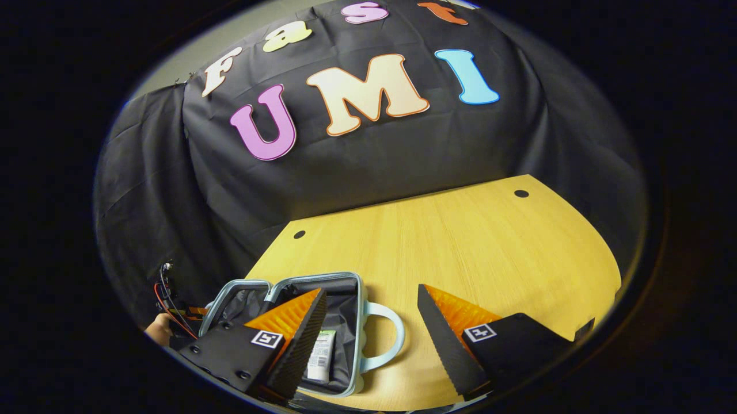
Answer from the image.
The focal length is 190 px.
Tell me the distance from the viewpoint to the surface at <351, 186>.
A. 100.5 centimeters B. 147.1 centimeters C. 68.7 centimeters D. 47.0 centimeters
C
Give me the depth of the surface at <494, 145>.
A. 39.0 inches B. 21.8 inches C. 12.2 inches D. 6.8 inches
B
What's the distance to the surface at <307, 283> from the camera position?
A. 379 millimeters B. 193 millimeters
A
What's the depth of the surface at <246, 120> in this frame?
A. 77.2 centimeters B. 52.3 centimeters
B
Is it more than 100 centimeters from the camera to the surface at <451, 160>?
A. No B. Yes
A
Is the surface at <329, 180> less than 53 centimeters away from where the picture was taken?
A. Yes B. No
B
